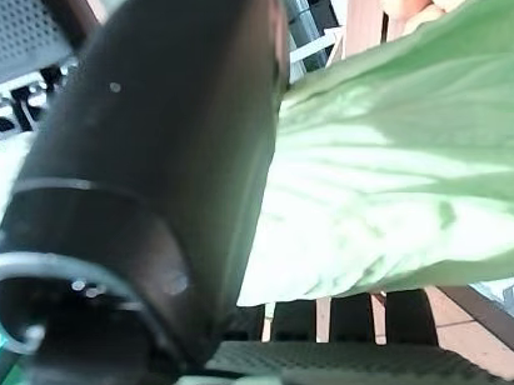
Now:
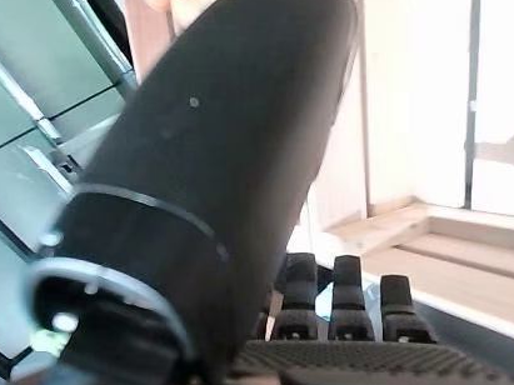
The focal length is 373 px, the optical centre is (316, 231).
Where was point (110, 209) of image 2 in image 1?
on the gripper
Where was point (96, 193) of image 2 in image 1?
on the gripper
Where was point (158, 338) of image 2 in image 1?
on the gripper
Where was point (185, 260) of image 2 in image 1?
on the gripper
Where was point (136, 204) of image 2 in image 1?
on the gripper
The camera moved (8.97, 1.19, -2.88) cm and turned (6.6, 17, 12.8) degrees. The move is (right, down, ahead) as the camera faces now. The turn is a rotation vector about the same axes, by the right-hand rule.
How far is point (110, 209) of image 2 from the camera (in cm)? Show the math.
In image 1: it moves with the camera, so can't triangulate
Depth by eye ≈ 5.2 cm
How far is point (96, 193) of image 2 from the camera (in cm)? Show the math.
In image 1: it moves with the camera, so can't triangulate
Depth by eye ≈ 5.4 cm
